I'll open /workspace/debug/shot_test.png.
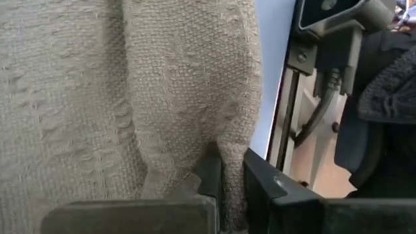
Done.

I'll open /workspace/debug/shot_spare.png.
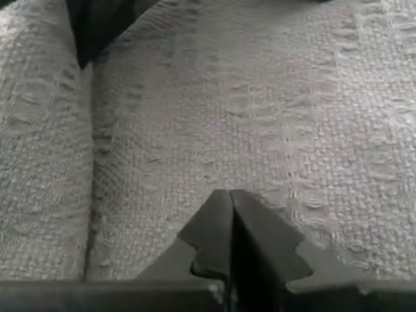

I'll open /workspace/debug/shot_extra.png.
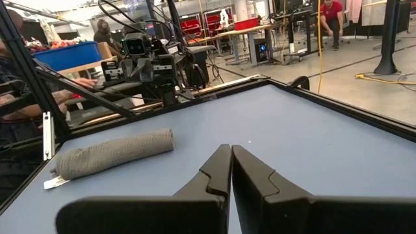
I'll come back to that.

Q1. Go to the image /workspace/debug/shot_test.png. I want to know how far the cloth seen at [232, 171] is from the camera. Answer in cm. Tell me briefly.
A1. Estimated at 8.4 cm.

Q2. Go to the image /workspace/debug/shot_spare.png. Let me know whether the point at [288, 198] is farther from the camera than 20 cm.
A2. No.

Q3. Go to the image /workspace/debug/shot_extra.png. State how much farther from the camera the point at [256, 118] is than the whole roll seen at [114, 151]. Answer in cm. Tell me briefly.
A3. Looks like 11.6 cm.

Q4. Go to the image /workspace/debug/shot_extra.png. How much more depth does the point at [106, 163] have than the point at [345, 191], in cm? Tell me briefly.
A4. 15.3 cm more distance.

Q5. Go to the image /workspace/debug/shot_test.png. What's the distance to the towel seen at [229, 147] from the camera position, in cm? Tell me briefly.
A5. Looks like 9.0 cm.

